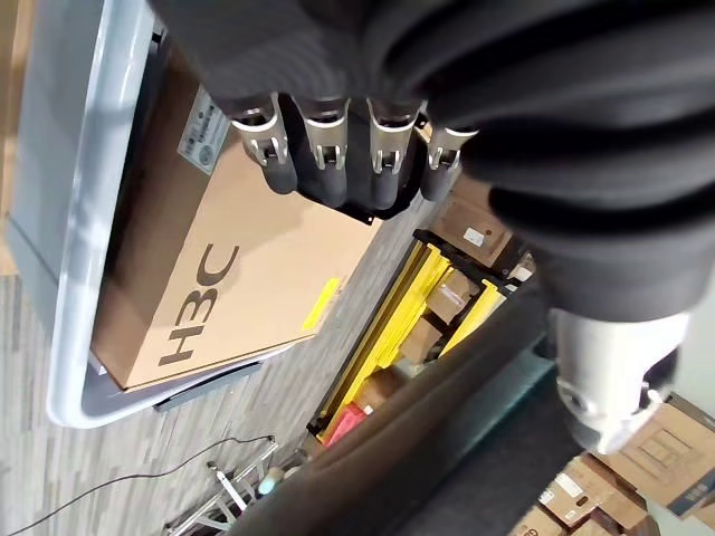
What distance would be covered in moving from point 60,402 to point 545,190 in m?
0.52

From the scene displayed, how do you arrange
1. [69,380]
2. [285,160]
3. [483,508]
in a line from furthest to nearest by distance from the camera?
1. [69,380]
2. [285,160]
3. [483,508]

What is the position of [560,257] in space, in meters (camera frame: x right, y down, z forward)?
(0.035, -0.005, 0.062)

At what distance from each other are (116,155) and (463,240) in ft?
6.00

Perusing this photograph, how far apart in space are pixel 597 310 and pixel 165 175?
1.142 feet

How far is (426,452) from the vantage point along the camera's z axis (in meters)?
0.11

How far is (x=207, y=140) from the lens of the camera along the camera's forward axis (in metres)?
0.29

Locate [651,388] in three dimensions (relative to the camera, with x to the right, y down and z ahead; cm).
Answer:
(6.5, 2.3, 7.9)

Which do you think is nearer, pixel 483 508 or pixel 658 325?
pixel 658 325

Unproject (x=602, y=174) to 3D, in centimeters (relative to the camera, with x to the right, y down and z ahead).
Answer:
(3.3, -1.6, 4.9)

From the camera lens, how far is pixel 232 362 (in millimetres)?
490

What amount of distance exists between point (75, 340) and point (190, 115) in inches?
10.01

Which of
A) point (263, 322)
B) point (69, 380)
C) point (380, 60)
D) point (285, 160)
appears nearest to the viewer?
point (380, 60)

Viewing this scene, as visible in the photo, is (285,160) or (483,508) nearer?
(483,508)

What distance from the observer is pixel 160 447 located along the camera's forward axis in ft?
4.86

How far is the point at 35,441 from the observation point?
0.99 m

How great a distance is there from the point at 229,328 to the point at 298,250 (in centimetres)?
13.1

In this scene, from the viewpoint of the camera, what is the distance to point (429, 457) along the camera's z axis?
10.5cm

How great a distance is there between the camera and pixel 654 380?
0.08 meters

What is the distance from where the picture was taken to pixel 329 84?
0.07m

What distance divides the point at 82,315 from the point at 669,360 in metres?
0.44

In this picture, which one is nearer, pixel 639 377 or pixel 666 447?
pixel 639 377

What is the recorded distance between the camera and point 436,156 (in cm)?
13.9
